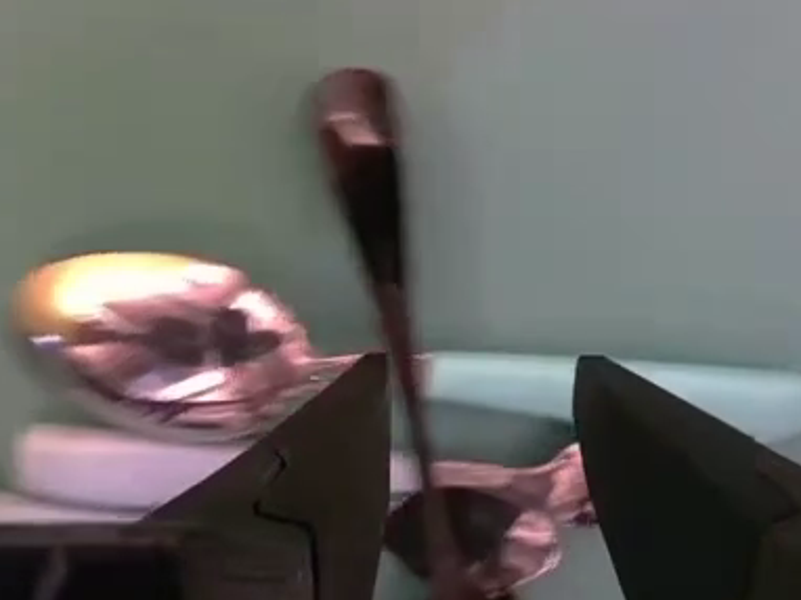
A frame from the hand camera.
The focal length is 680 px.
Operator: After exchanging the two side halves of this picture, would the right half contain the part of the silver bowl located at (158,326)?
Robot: yes
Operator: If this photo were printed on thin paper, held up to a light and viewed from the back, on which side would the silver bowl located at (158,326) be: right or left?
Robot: right
